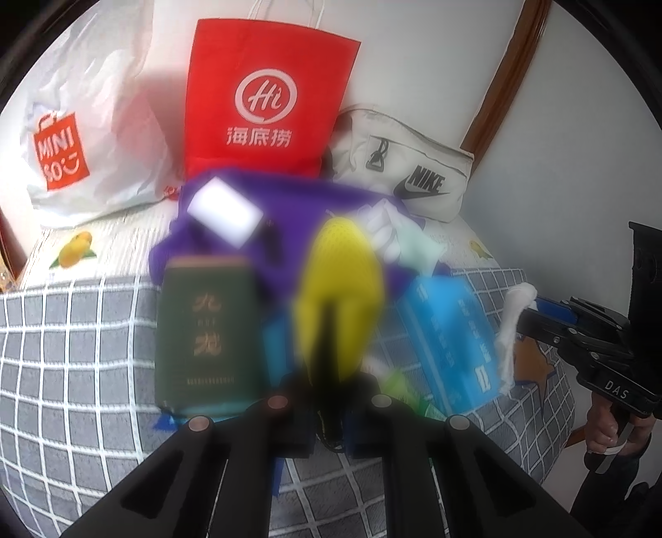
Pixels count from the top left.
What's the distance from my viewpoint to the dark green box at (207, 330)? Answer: 15.7 cm
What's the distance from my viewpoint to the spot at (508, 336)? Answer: 11.5 cm
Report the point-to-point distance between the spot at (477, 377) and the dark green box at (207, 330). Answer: 23.8 cm
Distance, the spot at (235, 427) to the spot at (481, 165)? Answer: 83.9 cm
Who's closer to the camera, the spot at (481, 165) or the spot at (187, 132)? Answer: the spot at (187, 132)
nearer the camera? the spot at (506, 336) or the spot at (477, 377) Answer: the spot at (506, 336)
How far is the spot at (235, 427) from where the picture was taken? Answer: 6.8 cm
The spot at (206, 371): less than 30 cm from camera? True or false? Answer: true
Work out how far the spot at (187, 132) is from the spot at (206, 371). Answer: 33.3 cm
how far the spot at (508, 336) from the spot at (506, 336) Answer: 0.2 cm
